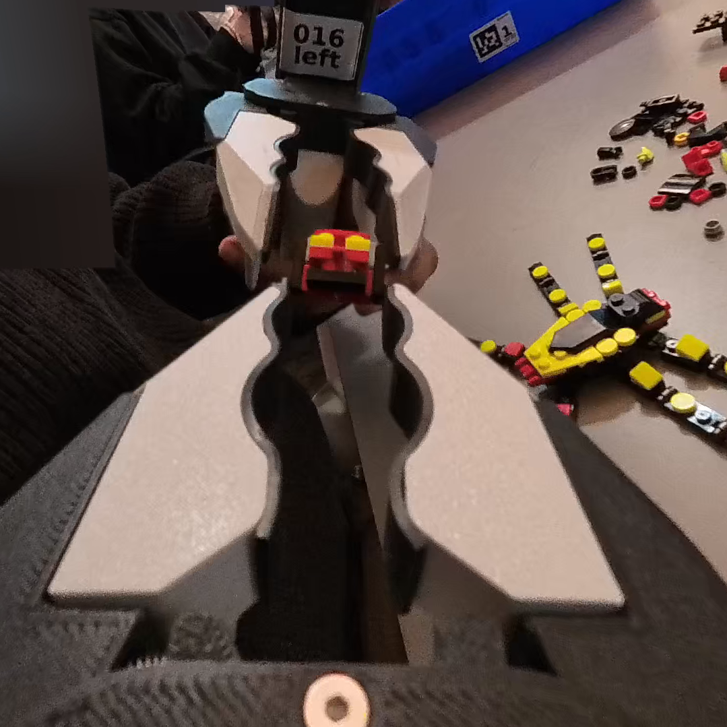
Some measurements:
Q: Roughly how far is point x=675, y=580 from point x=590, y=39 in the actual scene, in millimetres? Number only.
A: 530
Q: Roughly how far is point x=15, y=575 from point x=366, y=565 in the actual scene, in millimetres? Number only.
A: 195
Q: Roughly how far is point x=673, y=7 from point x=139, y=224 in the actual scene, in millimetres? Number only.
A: 455
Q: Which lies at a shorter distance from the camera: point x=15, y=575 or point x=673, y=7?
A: point x=15, y=575
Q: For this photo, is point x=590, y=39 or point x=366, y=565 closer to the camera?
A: point x=366, y=565
